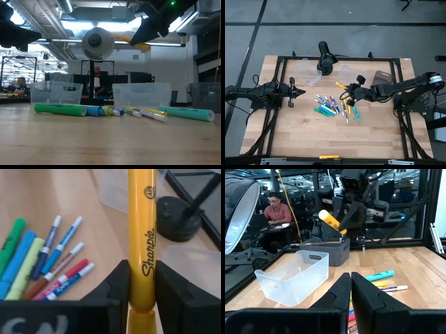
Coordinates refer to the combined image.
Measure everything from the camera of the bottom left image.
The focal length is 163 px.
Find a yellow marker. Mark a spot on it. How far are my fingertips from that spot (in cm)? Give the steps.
Where the fingertips would meet: pixel (141, 272), depth: about 10.9 cm
Yellow marker: pixel (141, 229), depth: about 9.7 cm
Forward = object depth - fingertip depth = 9.7 - 10.9 = -1.2 cm
Right of the fingertips: about -0.1 cm
Down from the fingertips: about -2.8 cm
Straight-line distance = sqrt(forward^2 + right^2 + down^2) = sqrt((-1.2)^2 + (-0.1)^2 + (-2.8)^2) = 3.0 cm
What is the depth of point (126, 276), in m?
0.081
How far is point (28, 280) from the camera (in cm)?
25.7
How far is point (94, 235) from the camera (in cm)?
33.8
